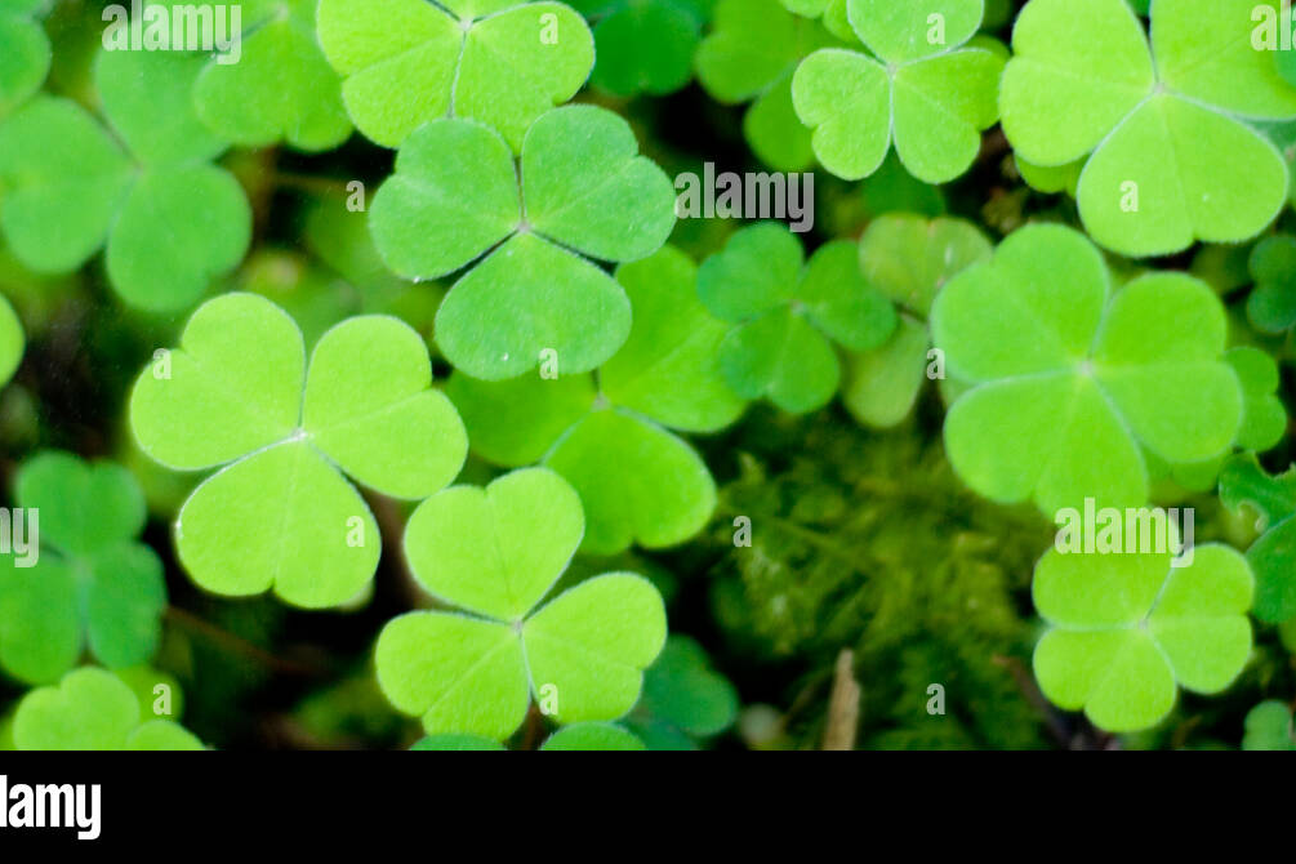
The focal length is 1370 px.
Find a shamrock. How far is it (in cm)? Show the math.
Location: (293, 446)
Endpoints: (146, 453), (461, 433)
Size in the image = √((461 - 146)² + (453 - 433)²) = 316 px
Actual size ≈ 2.8 cm
Distance = focal length × actual size / size in the image = 1370 × 2.8 / 316 = 12.1 cm
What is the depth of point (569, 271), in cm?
12.0
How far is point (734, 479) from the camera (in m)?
0.129
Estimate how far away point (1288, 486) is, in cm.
12.6
